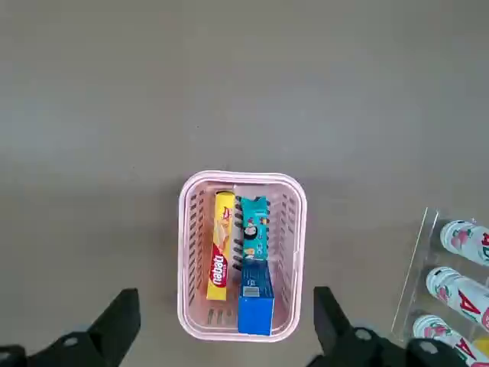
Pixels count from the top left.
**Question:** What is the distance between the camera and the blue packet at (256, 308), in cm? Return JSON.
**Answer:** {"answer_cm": 45.4}

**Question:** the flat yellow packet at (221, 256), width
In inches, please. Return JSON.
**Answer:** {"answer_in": 1.3}

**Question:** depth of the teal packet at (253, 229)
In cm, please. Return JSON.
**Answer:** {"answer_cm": 58.1}

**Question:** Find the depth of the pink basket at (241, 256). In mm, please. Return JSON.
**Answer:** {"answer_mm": 625}

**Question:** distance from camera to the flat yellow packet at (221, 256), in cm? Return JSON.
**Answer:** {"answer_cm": 52.5}

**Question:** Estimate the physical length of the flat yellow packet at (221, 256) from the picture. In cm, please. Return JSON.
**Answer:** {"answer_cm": 19.9}

